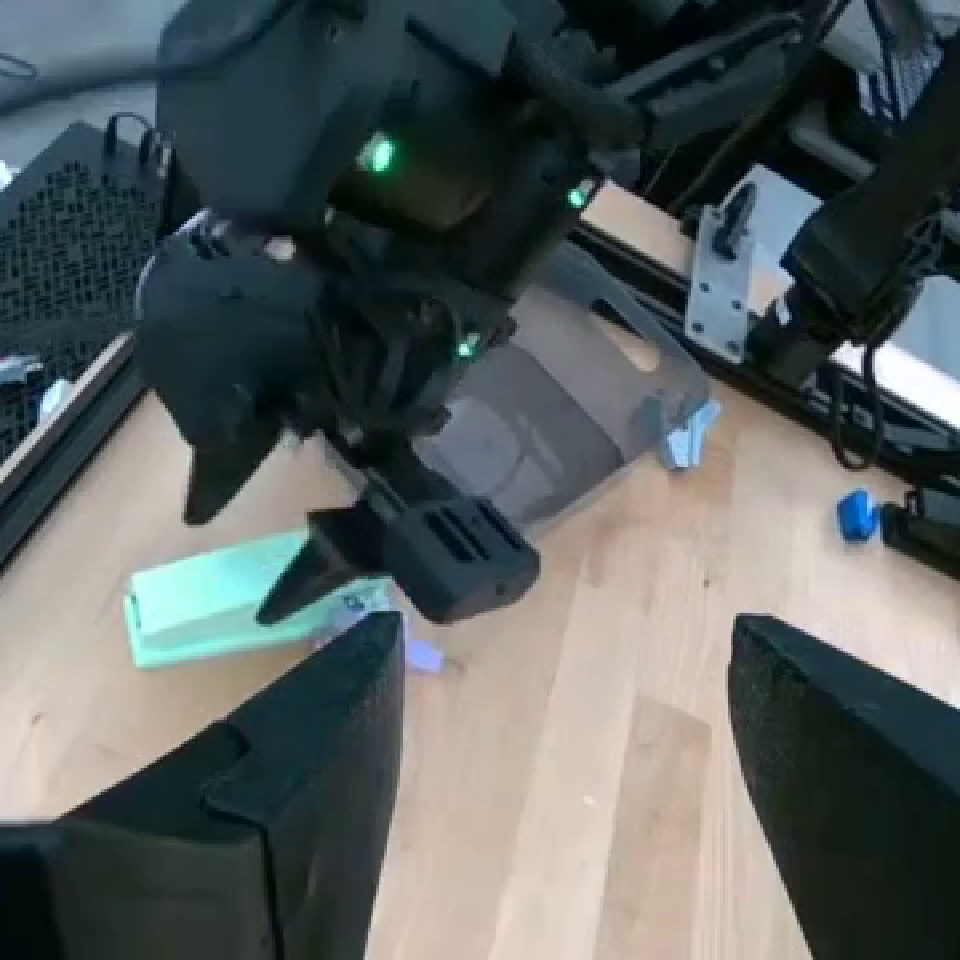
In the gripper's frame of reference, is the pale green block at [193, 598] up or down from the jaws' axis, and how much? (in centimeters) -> down 10.9cm
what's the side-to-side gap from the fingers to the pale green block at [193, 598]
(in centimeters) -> left 13.0cm
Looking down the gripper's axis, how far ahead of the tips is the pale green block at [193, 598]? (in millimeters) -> 223mm
